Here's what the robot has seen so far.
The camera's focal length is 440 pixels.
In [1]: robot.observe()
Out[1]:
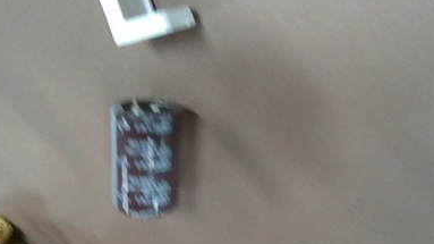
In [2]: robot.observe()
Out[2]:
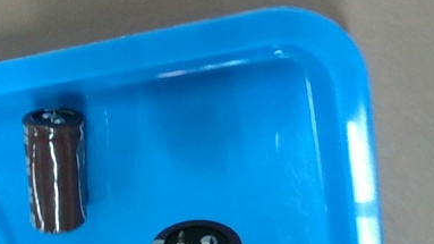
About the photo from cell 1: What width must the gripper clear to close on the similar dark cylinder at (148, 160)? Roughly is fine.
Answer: 3 centimetres
